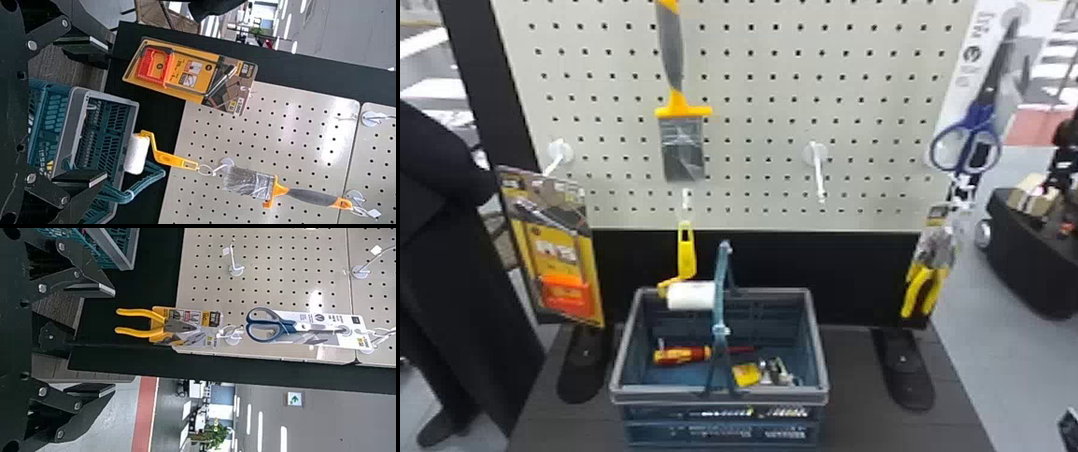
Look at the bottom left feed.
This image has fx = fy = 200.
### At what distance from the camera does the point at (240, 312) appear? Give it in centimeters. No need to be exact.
46

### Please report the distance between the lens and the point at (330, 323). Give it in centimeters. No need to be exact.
36

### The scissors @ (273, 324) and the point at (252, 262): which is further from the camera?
point at (252, 262)

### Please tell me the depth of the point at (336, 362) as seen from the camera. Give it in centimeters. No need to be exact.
43

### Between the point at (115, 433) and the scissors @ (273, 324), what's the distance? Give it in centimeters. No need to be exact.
250

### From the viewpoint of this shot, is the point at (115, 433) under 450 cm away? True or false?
True.

